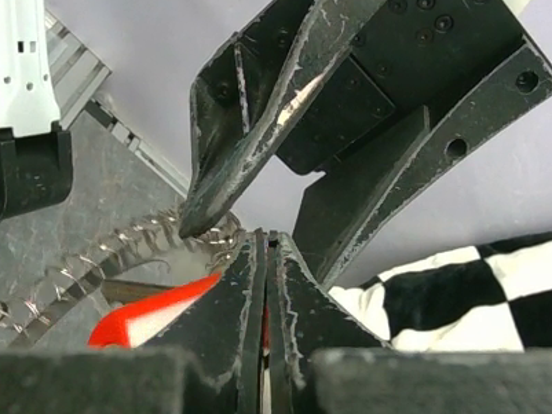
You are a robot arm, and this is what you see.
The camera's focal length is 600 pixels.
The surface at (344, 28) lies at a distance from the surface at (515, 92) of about 0.064 meters.
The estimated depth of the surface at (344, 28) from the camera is 0.179 meters.
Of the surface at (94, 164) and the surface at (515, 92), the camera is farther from the surface at (94, 164).
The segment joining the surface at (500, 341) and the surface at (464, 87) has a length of 0.526 meters.
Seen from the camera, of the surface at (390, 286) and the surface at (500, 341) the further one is the surface at (390, 286).
